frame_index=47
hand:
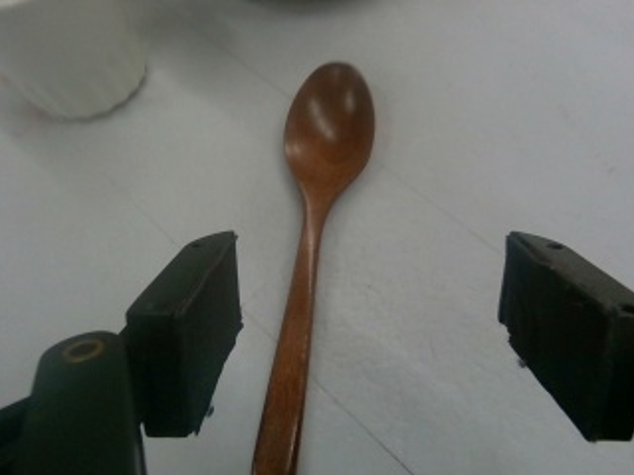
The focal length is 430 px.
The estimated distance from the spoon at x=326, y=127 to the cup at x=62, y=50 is 11 cm.
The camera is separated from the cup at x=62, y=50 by 18 cm.
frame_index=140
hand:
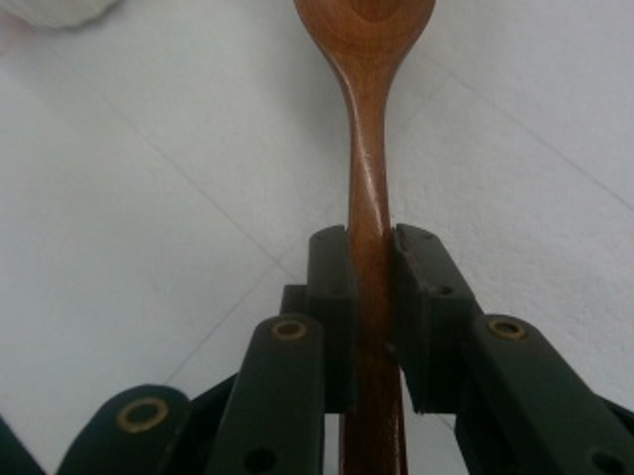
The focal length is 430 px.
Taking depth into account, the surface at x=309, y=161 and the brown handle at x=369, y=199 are 7 cm apart.
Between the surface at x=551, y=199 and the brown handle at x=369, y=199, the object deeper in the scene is the surface at x=551, y=199.
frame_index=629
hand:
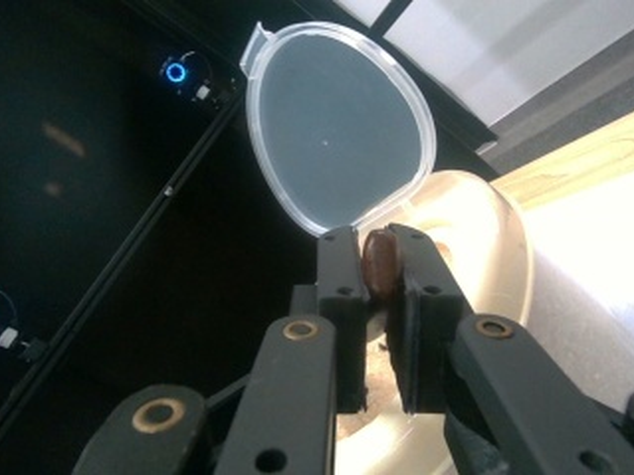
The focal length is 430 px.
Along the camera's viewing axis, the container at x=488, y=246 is 18 cm out.
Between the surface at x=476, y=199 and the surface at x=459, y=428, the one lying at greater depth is the surface at x=476, y=199.
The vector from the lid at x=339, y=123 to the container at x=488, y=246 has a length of 13 cm.
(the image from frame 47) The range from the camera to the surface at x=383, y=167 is 20 cm.
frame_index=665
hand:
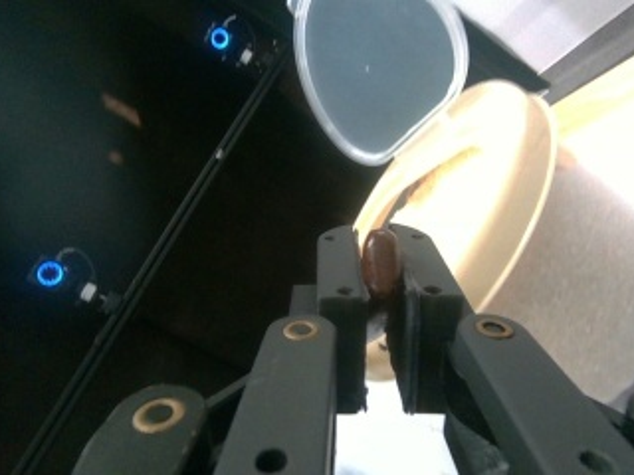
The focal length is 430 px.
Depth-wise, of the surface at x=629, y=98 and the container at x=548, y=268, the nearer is the container at x=548, y=268.
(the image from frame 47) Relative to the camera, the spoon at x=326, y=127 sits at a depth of 19 cm.
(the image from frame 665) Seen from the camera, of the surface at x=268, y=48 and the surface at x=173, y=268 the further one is the surface at x=268, y=48.
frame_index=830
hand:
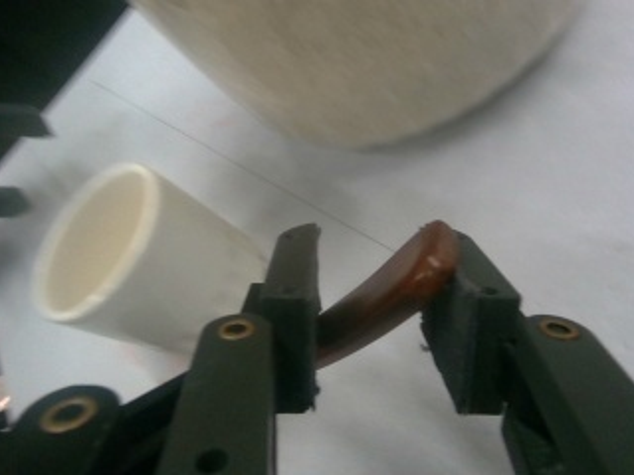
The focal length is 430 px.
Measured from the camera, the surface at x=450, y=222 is 16 cm away.
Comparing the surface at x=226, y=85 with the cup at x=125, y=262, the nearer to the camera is the cup at x=125, y=262.
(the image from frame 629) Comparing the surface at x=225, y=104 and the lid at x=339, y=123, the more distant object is the surface at x=225, y=104.
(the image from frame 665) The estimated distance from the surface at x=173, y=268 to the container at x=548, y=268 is 119 cm.
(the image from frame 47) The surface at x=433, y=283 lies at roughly 18 cm from the camera.
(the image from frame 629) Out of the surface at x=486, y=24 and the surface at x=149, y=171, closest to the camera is the surface at x=149, y=171.
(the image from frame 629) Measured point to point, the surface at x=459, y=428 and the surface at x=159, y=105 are 146 cm apart.
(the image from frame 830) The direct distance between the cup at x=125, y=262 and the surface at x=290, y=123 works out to 8 cm.
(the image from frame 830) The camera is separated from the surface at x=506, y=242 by 15 cm.
